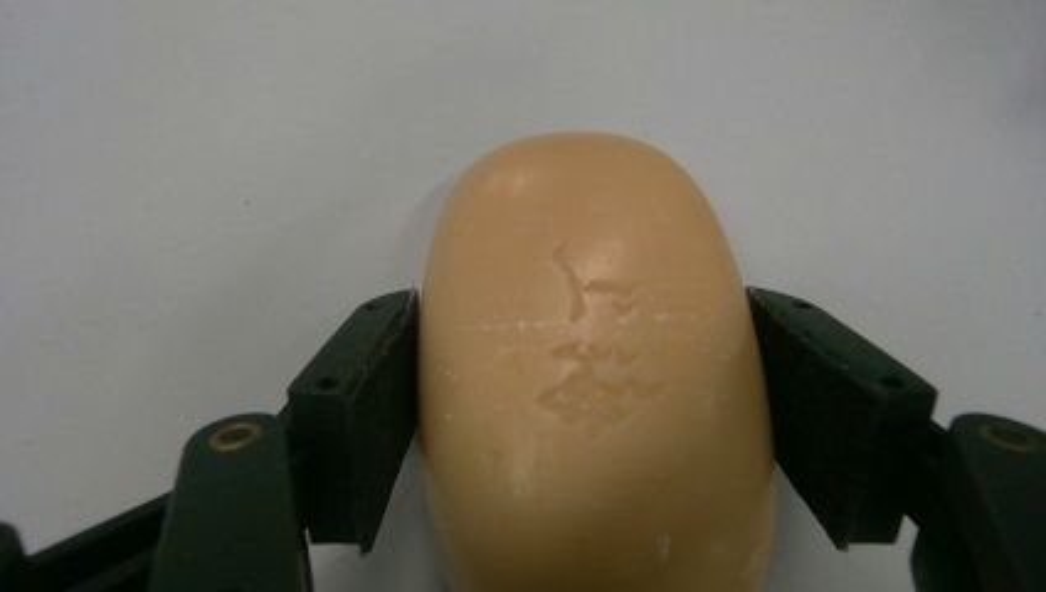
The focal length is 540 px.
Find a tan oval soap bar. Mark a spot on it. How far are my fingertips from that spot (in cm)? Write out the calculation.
Where the fingertips would meet: at (568, 331), depth ≈ 11.4 cm
Tan oval soap bar: at (598, 447), depth ≈ 6.8 cm
Ahead = object depth - fingertip depth = 6.8 - 11.4 = -4.6 cm
Right of the fingertips ≈ 0.0 cm
Down from the fingertips ≈ 1.2 cm
Distance = sqrt(ahead^2 + right^2 + down^2) = sqrt((-4.6)^2 + 0.0^2 + 1.2^2) = 4.8 cm
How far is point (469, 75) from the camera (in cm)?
13.6
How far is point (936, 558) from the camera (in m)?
0.06
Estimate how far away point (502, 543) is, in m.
0.07
